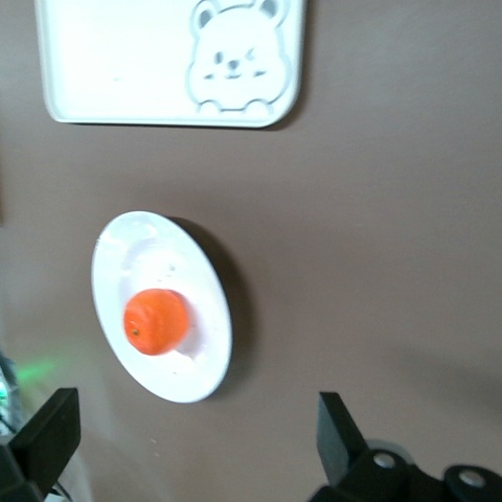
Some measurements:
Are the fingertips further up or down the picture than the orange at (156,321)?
The fingertips are further down in the picture.
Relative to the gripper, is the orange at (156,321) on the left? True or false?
True
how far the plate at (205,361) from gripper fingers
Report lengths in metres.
Something like 0.290 metres.
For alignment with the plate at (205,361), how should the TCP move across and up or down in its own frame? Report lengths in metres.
To line the gripper up with the plate at (205,361) in its own frame, it should move 0.012 metres to the left and 0.093 metres down.
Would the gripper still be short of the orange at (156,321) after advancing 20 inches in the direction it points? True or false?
False
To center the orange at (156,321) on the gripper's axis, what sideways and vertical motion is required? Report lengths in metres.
Go 0.063 metres to the left and 0.044 metres down.
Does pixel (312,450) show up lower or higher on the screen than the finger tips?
Pixel (312,450) is lower in the photo.
